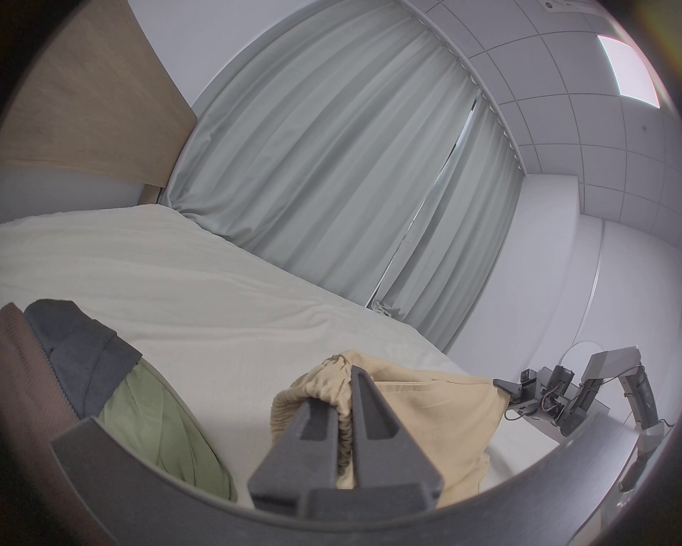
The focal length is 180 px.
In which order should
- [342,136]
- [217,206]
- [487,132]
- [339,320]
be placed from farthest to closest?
[487,132] > [342,136] > [217,206] > [339,320]

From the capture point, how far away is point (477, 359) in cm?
161.6

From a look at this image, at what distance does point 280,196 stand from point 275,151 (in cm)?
24.1

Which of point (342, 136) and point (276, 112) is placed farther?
point (342, 136)

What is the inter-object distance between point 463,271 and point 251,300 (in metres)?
1.774

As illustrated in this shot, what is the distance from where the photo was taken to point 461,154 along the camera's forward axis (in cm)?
123.0

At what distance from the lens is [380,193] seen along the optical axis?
3.568 ft

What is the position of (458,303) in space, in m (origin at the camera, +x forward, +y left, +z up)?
(1.649, -1.186, -0.297)

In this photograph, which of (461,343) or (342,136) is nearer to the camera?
(342,136)

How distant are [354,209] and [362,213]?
2.49 inches

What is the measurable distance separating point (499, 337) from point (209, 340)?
2390 mm

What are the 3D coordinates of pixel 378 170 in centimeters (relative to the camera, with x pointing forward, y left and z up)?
(103.4, -23.0, 63.6)

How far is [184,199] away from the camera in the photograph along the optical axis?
2.313 ft

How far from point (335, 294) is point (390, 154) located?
963 mm

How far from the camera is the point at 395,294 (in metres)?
1.373

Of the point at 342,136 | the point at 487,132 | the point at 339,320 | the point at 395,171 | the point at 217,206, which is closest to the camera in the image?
the point at 339,320

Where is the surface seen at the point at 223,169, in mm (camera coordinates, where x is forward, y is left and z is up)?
(752, 590, 522)

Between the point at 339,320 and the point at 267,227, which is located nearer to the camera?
the point at 339,320

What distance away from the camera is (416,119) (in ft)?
3.306

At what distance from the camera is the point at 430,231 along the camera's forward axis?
1.300 m

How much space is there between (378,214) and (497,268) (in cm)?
172.8

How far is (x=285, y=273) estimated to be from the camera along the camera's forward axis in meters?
0.941

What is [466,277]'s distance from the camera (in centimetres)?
161.4
